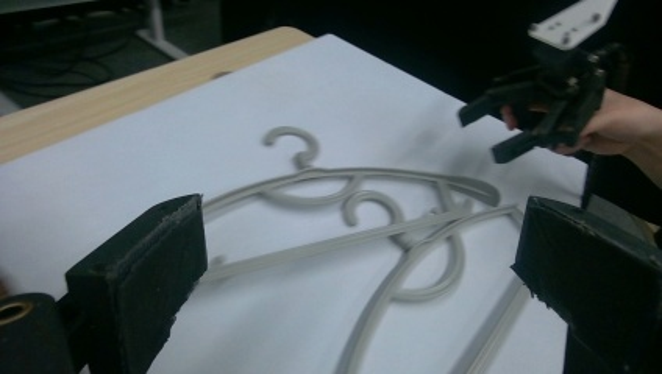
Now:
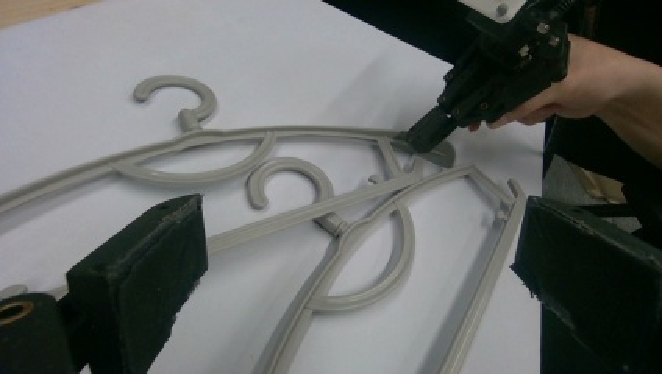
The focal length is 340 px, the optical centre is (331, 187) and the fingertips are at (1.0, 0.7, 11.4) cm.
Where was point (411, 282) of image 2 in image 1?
[461, 289]
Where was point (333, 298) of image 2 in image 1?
[405, 290]
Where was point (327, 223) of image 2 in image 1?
[400, 240]
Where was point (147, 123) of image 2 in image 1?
[274, 160]
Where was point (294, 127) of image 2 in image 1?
[376, 168]
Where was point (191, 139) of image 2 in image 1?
[305, 173]
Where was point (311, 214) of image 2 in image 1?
[388, 232]
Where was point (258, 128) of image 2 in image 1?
[350, 168]
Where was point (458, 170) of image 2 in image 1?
[502, 209]
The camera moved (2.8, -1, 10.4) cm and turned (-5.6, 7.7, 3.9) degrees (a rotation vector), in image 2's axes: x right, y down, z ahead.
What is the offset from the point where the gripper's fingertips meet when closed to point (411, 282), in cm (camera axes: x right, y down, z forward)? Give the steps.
Same point in image 1: (461, 289)
Lens distortion: small
Corrected for the turn = (461, 289) rotated by (5.6, -7.7, -3.9) degrees = (414, 243)
Shift in y = 243 − 282 = -39 px
Pixels from centre = 243 − 187 = 56 px
Depth = (focal length × move down − pixels from centre × move ahead) ÷ shift = (340 × (-1) − 56 × 10.4) ÷ (-39) = (-340 − 582.4) ÷ (-39) = -922.4 ÷ (-39) = 23.7 cm
Right of the camera = (x − centre x) × depth ÷ focal length = (411 − 331) × 23.7 ÷ 340 = 5.6 cm
Down from the camera = (y − centre y) × depth ÷ focal length = (282 − 187) × 23.7 ÷ 340 = 6.6 cm
From the fingertips = (right, down, depth) − fingertips = (5.6, 6.6, 23.7) − (1.0, 0.7, 11.4) = (4.6, 5.9, 12.3) cm
Would closing now pinch that exact spot? no
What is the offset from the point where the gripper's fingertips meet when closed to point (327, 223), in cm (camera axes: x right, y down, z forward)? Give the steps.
Same point in image 1: (400, 240)
Lens distortion: small
Corrected for the turn = (400, 240) rotated by (5.6, -7.7, -3.9) degrees = (355, 203)
Shift in x = 355 − 327 = 28 px
Pixels from centre = 355 − 331 = 24 px
Depth = (focal length × move right − pixels from centre × move ahead) ÷ shift = (340 × 2.8 − 24 × 10.4) ÷ 28 = (952 − 249.6) ÷ 28 = 702.4 ÷ 28 = 25.1 cm
Right of the camera = (x − centre x) × depth ÷ focal length = (327 − 331) × 25.1 ÷ 340 = -0.3 cm
Down from the camera = (y − centre y) × depth ÷ focal length = (223 − 187) × 25.1 ÷ 340 = 2.7 cm
From the fingertips = (right, down, depth) − fingertips = (-0.3, 2.7, 25.1) − (1.0, 0.7, 11.4) = (-1.3, 2.0, 13.7) cm
Would closing now pinch that exact spot? no
